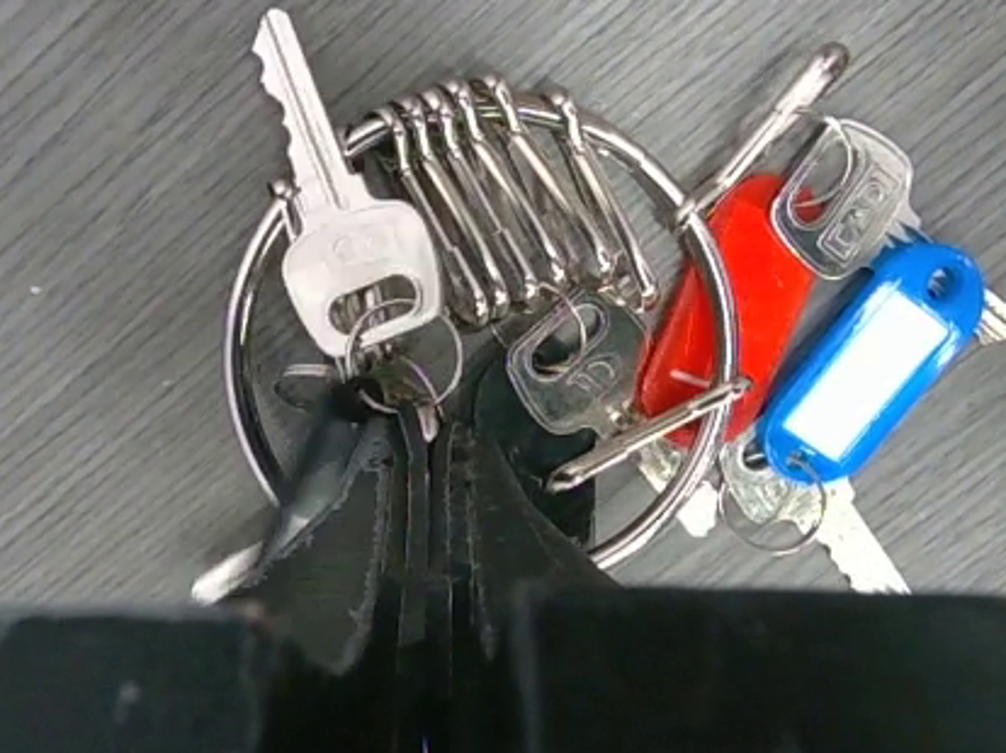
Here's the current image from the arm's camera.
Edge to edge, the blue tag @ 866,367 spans 22 mm.
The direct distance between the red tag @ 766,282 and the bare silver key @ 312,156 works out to 78 mm.
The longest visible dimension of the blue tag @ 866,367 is 49 mm.
